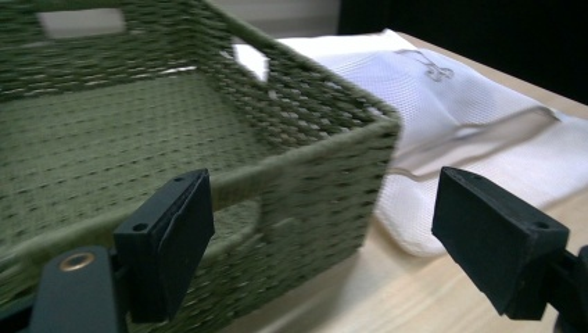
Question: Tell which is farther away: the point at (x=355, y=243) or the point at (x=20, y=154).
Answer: the point at (x=20, y=154)

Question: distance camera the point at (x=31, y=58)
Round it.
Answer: approx. 34 cm

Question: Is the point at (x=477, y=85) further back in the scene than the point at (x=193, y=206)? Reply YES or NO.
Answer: YES

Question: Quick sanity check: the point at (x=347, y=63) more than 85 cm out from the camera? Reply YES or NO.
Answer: NO

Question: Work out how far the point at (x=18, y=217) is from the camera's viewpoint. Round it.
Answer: approx. 23 cm

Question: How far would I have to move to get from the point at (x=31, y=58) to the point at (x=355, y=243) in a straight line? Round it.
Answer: approx. 41 cm

